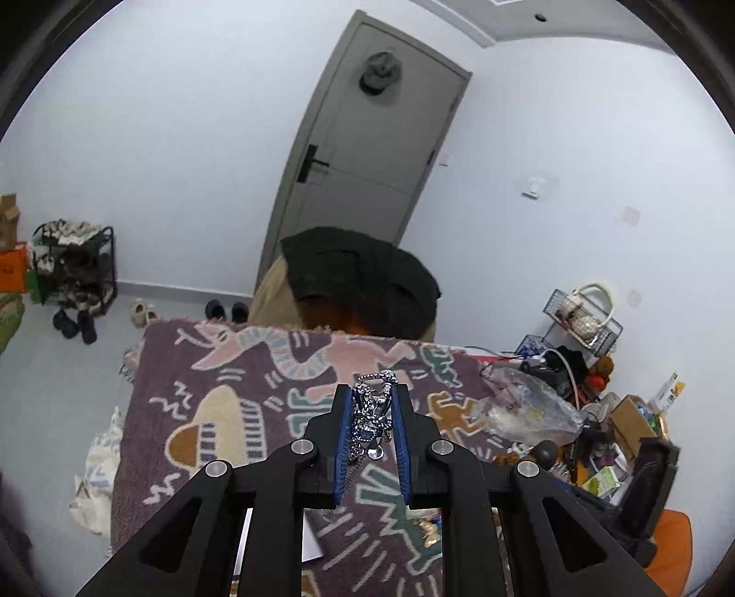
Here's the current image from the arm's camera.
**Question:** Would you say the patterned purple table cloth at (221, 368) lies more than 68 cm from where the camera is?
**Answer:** Nope

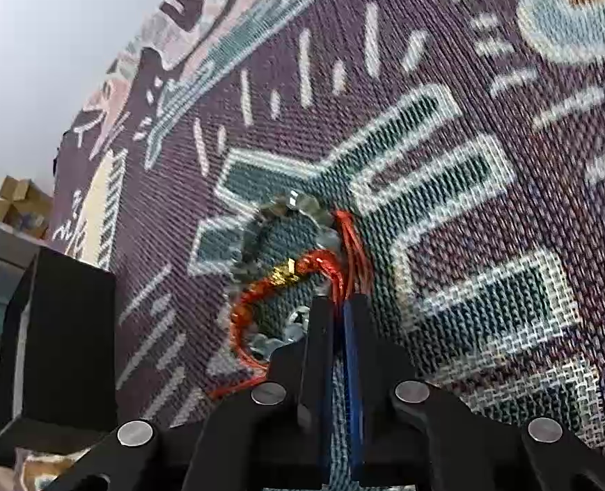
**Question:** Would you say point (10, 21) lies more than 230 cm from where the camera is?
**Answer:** Nope

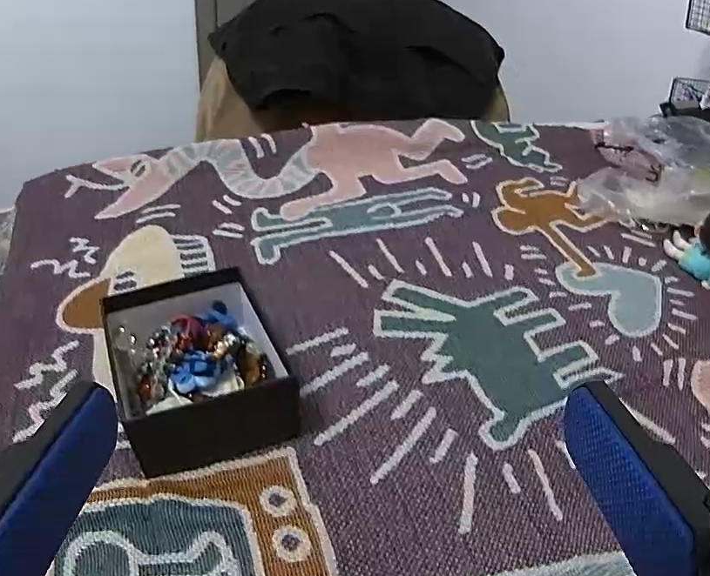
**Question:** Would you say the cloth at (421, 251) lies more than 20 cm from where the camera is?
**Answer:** Yep

